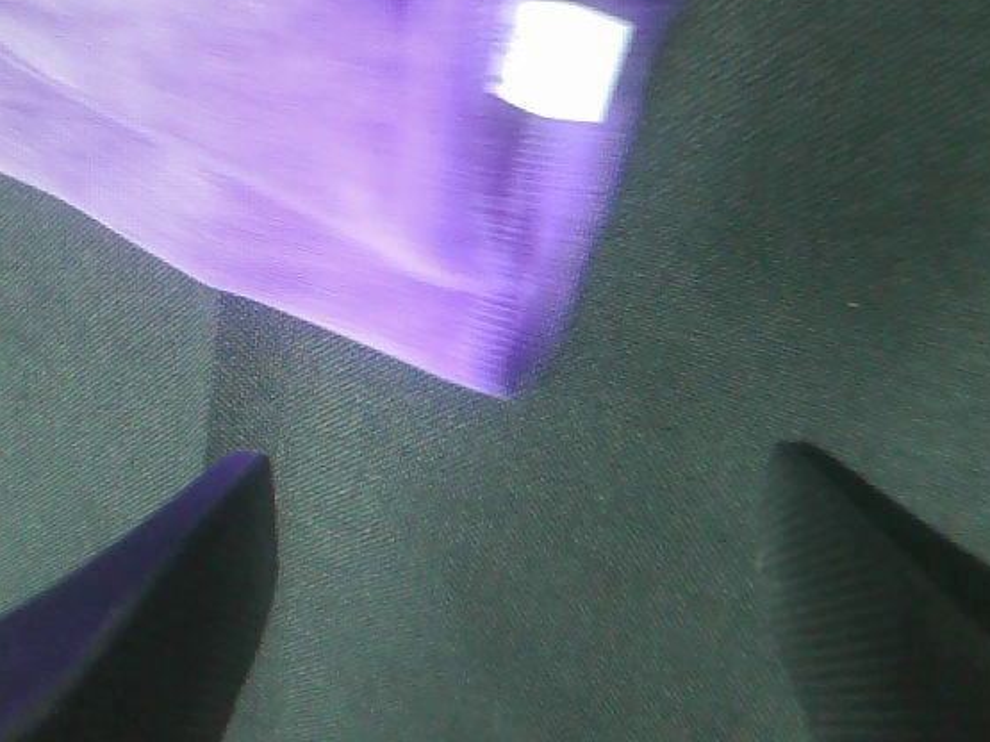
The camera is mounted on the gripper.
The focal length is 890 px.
Which way must you shift to be aligned with the towel at column 300, row 120: left or right? left
From what the wrist cam shows, up or down to be dead-on the towel at column 300, row 120? up
Would a 16 centimetres advance of the TCP along its approach vector fall short of the towel at column 300, row 120? no
